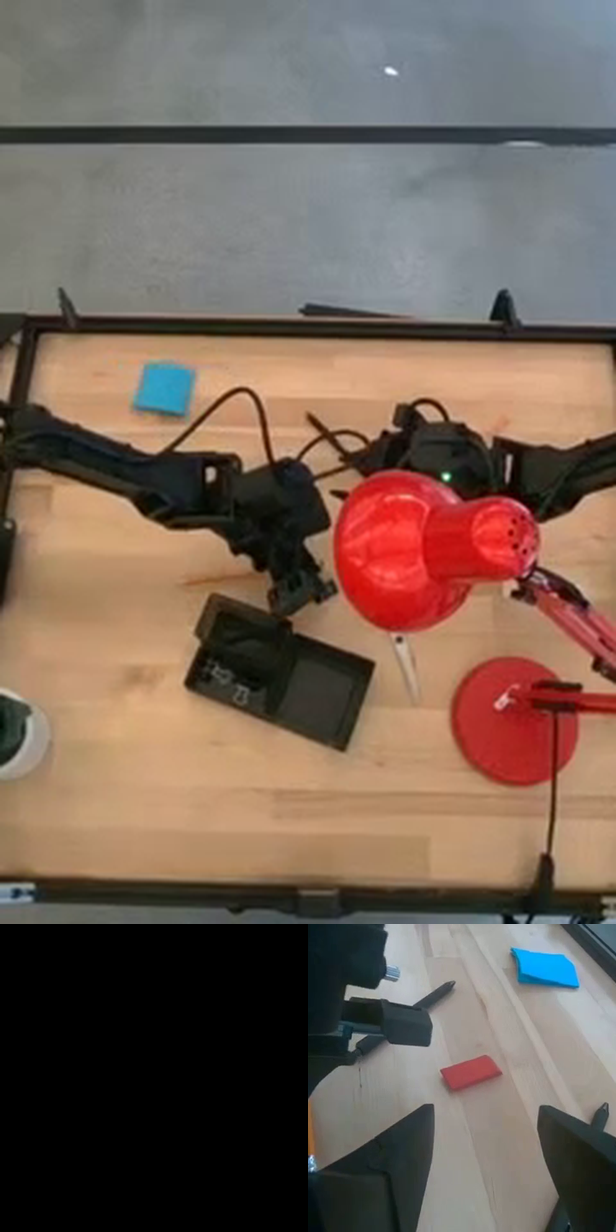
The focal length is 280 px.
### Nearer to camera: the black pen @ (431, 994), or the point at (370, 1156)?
point at (370, 1156)

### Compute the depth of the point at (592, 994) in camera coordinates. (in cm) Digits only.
33.2

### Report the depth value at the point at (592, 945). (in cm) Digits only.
39.3

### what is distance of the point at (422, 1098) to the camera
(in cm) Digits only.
21.1

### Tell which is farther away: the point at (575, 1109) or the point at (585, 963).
point at (585, 963)

